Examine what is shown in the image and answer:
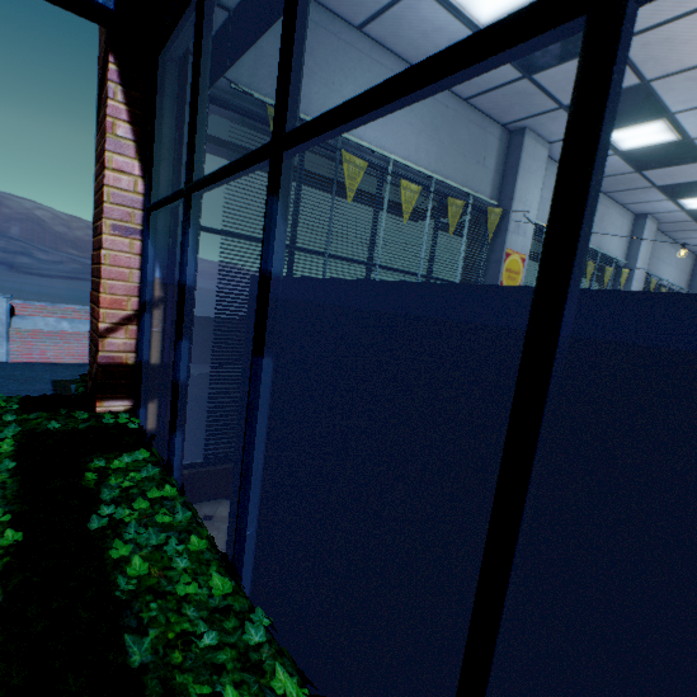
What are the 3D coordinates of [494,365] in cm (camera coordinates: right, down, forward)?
(44, 5, 123)

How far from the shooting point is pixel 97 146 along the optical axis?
3.47m

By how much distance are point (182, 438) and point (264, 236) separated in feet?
5.23

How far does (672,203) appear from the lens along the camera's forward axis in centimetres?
823

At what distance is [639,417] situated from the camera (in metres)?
0.93

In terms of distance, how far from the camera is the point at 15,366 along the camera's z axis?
9269 mm

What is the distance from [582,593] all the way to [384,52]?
530 cm

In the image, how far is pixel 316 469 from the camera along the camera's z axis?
6.45 feet

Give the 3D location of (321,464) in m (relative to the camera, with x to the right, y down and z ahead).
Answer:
(-0.13, 0.56, 1.93)

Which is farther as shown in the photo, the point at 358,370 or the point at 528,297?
the point at 358,370

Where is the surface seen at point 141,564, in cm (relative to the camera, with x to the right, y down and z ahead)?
(-79, 83, 152)

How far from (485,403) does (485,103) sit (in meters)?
5.56

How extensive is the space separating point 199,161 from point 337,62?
2775 millimetres

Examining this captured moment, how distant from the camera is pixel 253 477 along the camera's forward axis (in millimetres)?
1632

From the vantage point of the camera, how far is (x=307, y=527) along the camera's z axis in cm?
201

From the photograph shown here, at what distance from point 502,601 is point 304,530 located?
4.83 ft

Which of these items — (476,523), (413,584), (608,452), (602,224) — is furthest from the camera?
(602,224)

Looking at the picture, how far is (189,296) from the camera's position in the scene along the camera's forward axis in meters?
2.44

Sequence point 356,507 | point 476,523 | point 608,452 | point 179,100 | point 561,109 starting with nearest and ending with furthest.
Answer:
point 608,452
point 476,523
point 356,507
point 179,100
point 561,109

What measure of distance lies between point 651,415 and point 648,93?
18.5ft

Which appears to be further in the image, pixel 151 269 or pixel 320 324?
pixel 151 269

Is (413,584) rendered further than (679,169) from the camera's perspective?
No

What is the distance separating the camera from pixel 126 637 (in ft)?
3.86
